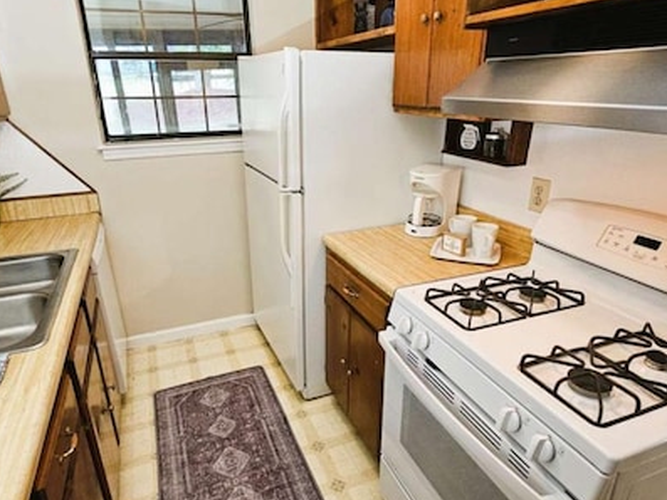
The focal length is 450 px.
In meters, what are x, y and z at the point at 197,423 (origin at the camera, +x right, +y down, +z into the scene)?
(-0.67, 0.86, 2.17)

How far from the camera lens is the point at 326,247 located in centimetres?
202

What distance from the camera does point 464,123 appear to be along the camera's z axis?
1912mm

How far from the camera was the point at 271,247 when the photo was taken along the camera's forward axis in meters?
2.34

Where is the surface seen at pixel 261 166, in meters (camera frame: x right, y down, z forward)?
(-0.37, -0.42, 2.25)

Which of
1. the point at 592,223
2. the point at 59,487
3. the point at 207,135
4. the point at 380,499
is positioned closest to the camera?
the point at 59,487

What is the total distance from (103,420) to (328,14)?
89.7 inches

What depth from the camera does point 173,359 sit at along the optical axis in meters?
2.66

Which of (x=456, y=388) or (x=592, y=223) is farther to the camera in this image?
(x=592, y=223)

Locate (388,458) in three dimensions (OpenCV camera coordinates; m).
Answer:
(0.19, 0.75, 1.59)

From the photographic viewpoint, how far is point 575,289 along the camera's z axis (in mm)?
1408

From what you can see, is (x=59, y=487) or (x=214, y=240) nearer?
(x=59, y=487)

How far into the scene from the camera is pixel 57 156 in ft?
7.46

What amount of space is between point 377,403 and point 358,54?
1.40 metres

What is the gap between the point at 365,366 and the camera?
1.79 meters

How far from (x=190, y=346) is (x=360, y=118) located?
1.78m

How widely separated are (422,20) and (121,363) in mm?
2142

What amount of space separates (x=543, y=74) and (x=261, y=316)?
210 centimetres

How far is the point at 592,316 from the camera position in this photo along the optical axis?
1.27 m

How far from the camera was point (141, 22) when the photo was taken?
2.36m

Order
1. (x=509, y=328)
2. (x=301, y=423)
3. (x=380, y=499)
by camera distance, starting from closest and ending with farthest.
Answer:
(x=509, y=328), (x=380, y=499), (x=301, y=423)

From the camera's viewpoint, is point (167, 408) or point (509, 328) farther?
point (167, 408)

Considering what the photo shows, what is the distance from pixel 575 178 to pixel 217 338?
2.22 metres
